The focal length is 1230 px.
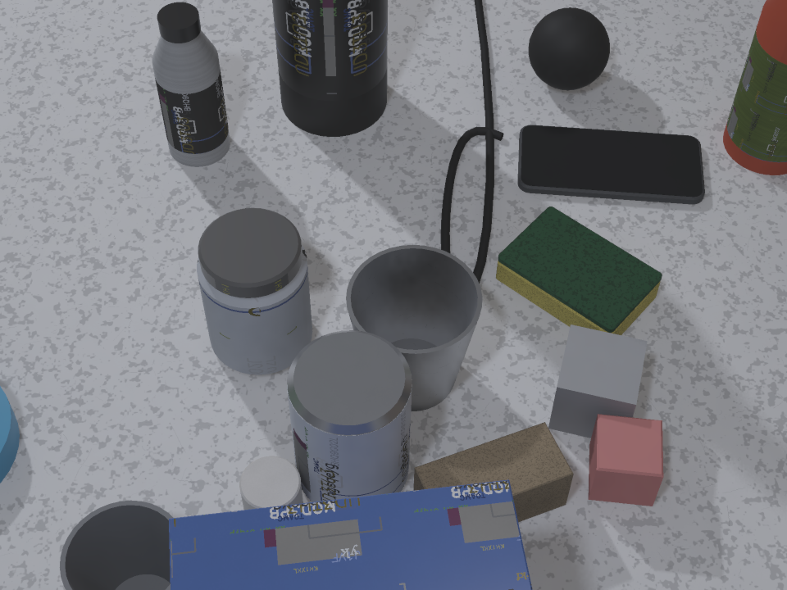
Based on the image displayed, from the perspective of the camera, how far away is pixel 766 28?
89.2cm

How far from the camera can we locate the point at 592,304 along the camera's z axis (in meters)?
0.865

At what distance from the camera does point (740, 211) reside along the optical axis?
37.58 inches

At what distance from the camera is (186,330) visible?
0.882 meters

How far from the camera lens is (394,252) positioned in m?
0.815

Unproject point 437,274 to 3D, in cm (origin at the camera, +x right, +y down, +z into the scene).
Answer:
(2.9, -1.4, 82.6)

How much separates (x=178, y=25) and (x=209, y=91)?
6.0 cm

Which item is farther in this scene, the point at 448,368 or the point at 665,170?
the point at 665,170

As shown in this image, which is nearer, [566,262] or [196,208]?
[566,262]

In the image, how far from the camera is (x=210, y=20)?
42.68 inches

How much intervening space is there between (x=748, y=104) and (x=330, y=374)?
42.2 cm

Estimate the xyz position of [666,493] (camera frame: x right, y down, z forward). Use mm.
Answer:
(178, 130, 806)

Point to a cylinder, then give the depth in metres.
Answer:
[270, 483], 0.765 metres

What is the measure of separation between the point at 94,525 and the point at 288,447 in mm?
154

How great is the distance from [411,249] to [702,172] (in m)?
0.285

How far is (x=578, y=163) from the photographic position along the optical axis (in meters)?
0.973

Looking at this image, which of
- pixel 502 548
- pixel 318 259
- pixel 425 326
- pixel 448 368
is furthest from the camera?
pixel 318 259

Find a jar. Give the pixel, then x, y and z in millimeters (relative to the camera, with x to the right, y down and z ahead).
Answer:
(255, 290), at (-87, -3, 782)

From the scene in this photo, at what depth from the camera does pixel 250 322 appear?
2.636 ft
